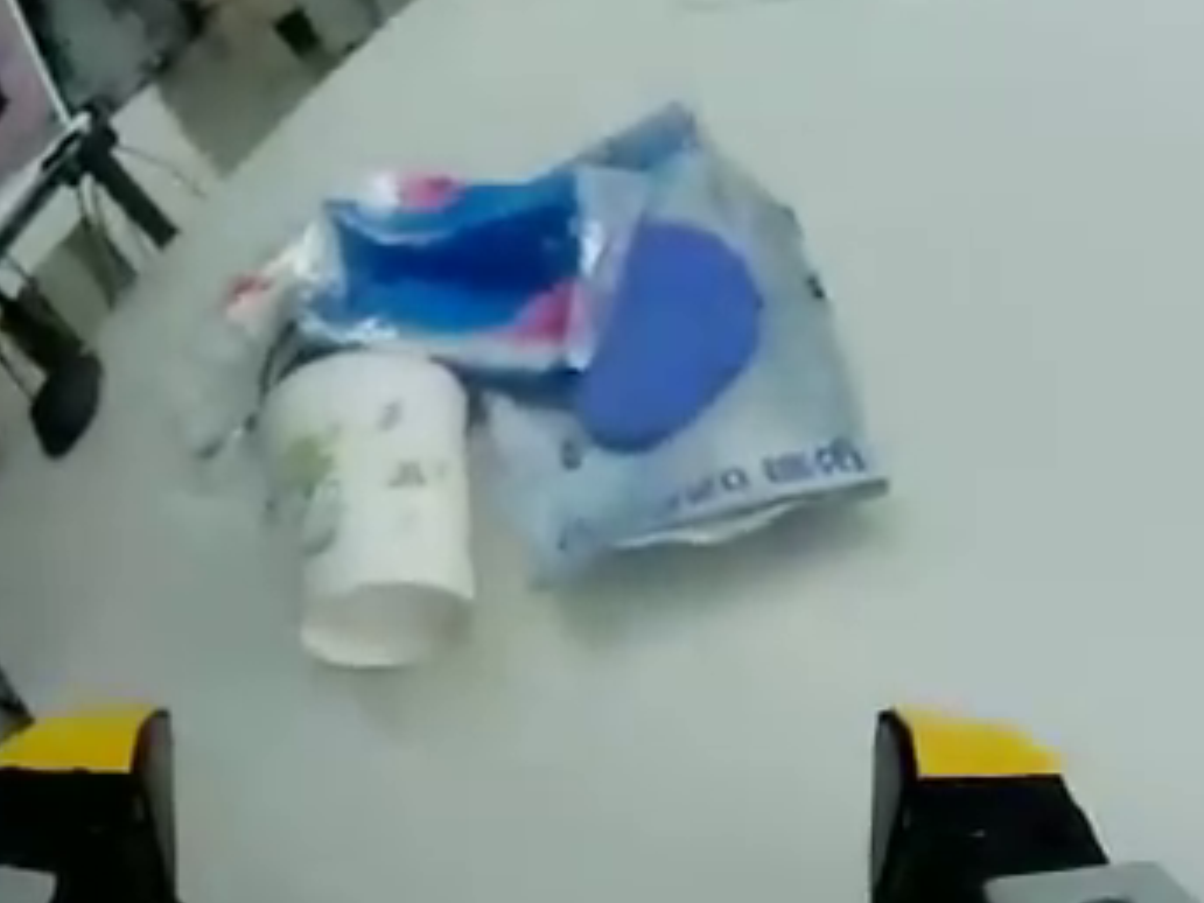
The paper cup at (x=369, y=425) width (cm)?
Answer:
5.4 cm
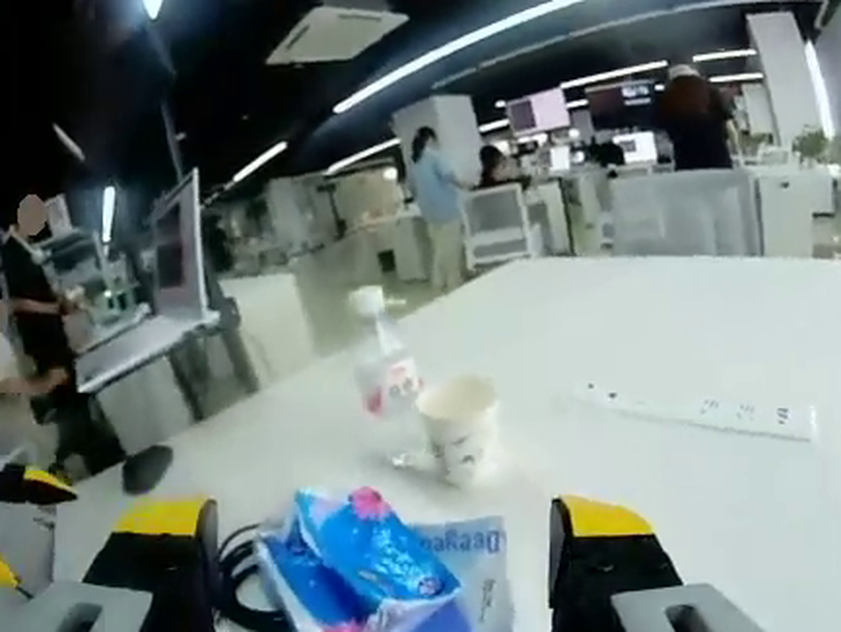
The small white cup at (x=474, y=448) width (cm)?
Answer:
5.9 cm
